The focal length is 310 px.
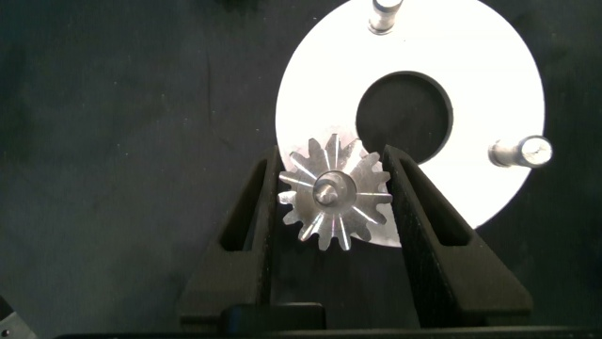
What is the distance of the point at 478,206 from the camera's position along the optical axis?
158 millimetres

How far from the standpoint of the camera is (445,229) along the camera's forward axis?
3.44 inches

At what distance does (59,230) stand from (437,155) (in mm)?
239

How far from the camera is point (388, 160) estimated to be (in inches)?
4.54

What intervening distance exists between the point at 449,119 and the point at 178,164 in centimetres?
15.5

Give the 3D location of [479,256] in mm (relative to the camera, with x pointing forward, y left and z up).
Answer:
(73, -42, -21)

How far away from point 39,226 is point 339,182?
21.3cm

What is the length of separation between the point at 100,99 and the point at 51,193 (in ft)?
0.236

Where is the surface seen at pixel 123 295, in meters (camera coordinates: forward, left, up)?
(0.197, 0.118, -0.081)

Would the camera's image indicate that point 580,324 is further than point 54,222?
No

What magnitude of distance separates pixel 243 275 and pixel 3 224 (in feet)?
0.766

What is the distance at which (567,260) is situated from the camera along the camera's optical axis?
0.162 m

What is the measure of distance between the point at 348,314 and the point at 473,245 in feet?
0.408

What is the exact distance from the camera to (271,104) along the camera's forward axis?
172 millimetres

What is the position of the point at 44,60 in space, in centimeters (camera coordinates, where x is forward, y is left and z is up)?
(19.0, 16.3, 6.8)

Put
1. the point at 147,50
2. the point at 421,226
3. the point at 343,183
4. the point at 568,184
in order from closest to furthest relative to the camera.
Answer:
the point at 421,226 < the point at 343,183 < the point at 568,184 < the point at 147,50

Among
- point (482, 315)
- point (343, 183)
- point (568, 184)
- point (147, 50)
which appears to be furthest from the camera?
point (147, 50)

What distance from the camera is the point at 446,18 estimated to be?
0.501 ft

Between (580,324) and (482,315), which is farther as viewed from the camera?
(580,324)

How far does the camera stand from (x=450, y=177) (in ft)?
0.520

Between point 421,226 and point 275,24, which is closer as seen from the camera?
point 421,226

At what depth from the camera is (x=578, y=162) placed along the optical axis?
0.157 meters

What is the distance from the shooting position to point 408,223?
9.3 cm
